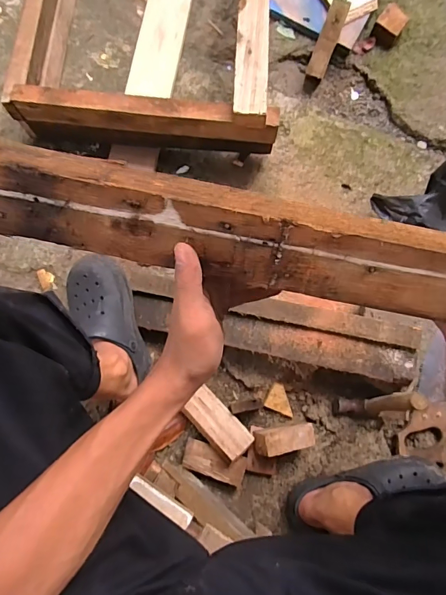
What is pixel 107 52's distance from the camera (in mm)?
935

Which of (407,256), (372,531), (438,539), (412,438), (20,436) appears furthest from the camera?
(412,438)

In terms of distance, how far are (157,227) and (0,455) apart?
23.2 centimetres

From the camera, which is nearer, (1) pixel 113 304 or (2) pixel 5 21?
(1) pixel 113 304

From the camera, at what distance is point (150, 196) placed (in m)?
0.280

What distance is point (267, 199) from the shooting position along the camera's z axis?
30.3cm

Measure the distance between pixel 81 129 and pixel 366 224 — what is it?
747mm

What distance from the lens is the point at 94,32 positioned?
0.944m

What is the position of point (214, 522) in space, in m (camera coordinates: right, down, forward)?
(-0.013, 0.337, 0.614)

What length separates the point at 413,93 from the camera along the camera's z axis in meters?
0.945

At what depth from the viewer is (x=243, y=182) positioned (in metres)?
0.877

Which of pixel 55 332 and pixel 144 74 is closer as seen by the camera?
pixel 55 332

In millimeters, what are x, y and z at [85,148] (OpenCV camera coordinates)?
(-301, -326, 894)

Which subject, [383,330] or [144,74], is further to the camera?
[144,74]

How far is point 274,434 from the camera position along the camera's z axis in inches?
28.70

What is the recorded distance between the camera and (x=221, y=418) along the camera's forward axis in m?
0.757

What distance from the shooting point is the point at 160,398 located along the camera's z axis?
12.76 inches

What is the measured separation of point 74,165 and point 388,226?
23.3 cm

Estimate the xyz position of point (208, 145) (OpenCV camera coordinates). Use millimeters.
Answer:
(-30, -319, 861)

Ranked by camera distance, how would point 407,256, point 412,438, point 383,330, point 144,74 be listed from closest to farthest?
point 407,256 → point 383,330 → point 412,438 → point 144,74

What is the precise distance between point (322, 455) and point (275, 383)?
161mm

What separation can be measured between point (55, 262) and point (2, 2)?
646 mm

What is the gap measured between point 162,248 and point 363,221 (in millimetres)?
150
